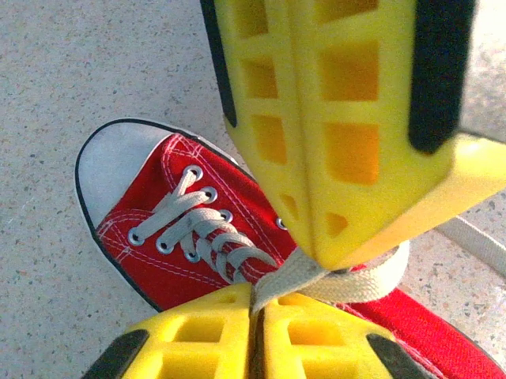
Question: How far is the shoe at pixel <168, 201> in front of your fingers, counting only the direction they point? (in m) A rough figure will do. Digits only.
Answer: 0.07

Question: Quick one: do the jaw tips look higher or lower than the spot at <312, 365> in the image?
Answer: higher

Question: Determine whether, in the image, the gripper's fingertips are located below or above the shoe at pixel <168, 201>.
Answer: below

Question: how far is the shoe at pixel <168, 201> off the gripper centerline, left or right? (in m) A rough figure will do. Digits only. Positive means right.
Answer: -0.05

